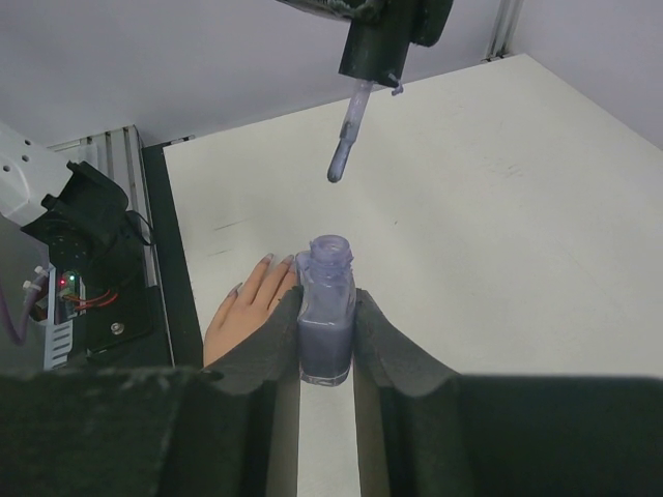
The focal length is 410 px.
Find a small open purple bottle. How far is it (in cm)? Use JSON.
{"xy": [324, 326], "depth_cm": 11.6}
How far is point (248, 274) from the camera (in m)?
0.496
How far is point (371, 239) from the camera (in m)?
0.521
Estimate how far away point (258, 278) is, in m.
0.466
